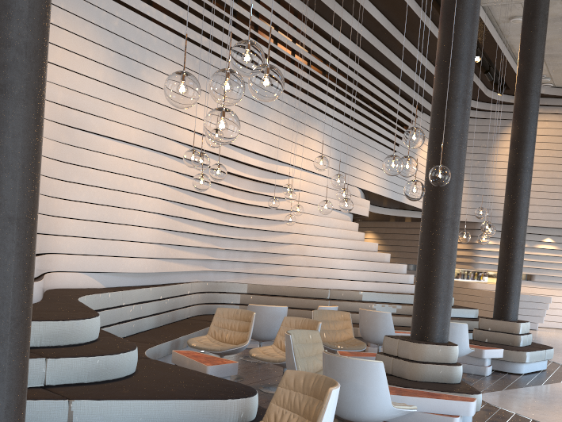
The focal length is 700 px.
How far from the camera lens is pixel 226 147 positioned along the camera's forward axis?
974 centimetres

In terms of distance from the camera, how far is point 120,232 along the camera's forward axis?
779cm

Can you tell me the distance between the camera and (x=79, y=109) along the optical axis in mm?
7219

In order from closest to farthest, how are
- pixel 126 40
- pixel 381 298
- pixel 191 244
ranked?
pixel 126 40, pixel 191 244, pixel 381 298

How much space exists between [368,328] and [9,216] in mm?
8116

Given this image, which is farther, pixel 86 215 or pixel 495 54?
pixel 495 54

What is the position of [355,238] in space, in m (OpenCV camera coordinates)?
(1.40, 0.52, 13.11)

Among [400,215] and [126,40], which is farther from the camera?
[400,215]

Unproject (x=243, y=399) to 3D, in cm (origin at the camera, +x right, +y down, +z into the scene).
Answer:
(-23, 115, 418)

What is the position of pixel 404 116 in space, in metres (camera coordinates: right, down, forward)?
(2.88, -2.18, 16.59)

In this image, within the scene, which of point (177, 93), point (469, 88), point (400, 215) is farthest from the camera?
point (400, 215)

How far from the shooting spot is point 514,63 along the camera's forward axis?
15966 millimetres

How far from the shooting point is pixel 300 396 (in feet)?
13.1

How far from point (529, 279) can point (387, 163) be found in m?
15.3

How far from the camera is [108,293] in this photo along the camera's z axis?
7.12m

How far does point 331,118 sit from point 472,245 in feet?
26.4

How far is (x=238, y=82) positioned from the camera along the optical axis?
10.7ft

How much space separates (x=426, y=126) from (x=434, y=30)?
4558 mm

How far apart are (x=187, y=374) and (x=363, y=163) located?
390 inches

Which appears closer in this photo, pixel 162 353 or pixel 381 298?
pixel 162 353

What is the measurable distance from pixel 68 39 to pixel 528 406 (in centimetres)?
609

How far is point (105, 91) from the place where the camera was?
7.55 metres

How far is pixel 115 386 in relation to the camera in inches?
164
